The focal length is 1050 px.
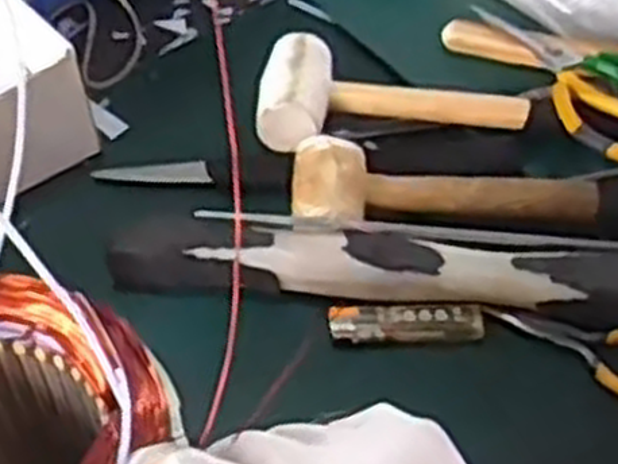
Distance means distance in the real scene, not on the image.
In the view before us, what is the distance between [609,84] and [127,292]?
33.9 centimetres

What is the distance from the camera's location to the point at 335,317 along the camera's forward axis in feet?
1.945

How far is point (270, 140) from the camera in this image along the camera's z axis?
0.679 meters

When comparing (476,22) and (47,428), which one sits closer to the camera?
(47,428)

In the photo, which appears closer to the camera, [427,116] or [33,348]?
[33,348]

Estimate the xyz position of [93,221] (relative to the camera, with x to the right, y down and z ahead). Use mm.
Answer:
(-138, -6, 683)

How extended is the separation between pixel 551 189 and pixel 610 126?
0.217 feet

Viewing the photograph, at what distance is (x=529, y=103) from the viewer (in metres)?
0.688

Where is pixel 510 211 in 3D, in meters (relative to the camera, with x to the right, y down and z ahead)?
(0.122, -0.012, 0.639)

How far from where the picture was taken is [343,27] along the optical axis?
0.790m

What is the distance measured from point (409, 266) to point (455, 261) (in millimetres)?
27

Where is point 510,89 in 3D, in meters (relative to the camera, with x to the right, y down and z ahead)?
(0.138, -0.096, 0.727)

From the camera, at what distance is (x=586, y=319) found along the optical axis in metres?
0.586

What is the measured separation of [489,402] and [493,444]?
0.024m

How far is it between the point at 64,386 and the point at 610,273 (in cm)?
31.5

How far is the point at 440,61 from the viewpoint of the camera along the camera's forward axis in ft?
2.470

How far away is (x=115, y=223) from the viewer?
0.682 meters

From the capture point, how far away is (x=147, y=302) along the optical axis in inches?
24.74

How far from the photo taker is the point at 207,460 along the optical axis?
32.0 centimetres

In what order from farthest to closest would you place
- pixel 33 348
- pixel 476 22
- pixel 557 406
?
pixel 476 22 > pixel 557 406 > pixel 33 348

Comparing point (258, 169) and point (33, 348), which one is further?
point (258, 169)

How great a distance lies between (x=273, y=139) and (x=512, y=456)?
24.8 centimetres

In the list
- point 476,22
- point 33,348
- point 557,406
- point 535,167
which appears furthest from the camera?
point 476,22
